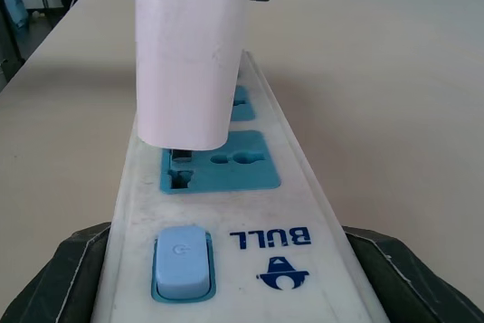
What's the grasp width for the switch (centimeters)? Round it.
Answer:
1 cm
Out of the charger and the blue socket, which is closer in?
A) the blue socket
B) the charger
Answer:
B)
